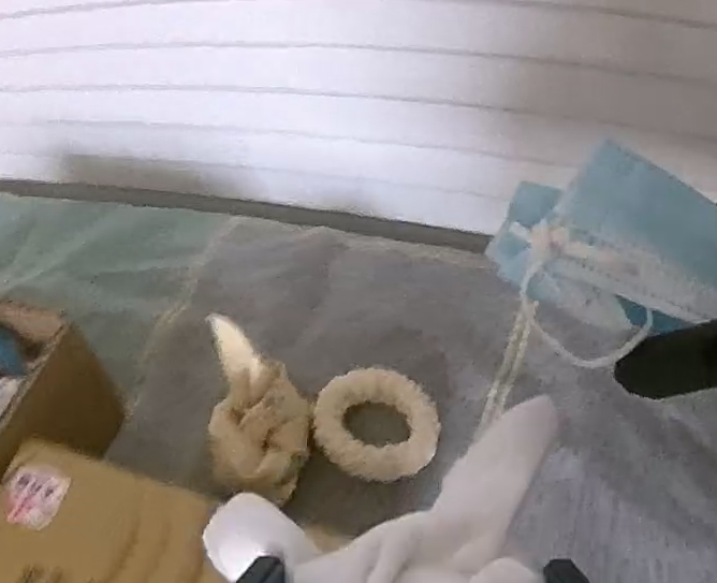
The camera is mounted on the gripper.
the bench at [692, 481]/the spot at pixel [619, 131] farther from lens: The spot at pixel [619, 131].
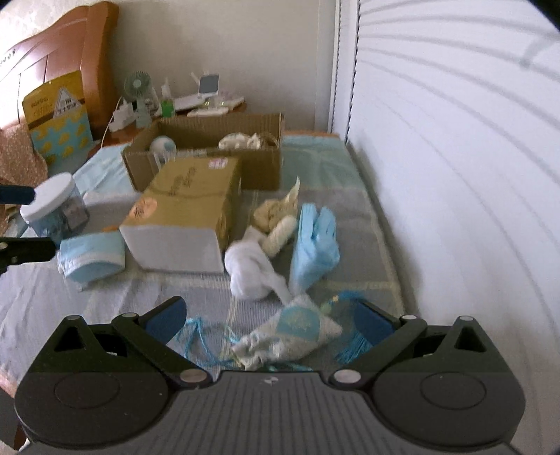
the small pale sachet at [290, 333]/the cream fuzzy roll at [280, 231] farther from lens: The cream fuzzy roll.
